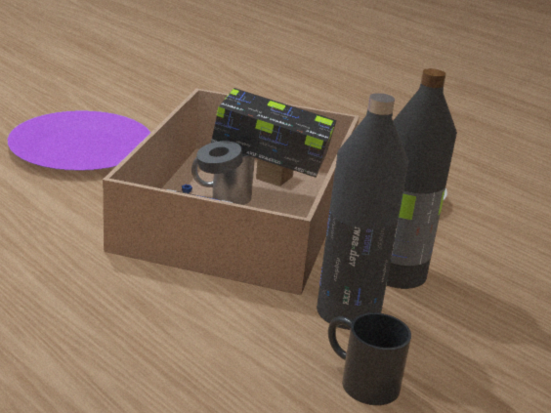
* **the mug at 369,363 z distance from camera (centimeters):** 95
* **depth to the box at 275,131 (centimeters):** 130
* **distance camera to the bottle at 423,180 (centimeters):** 112
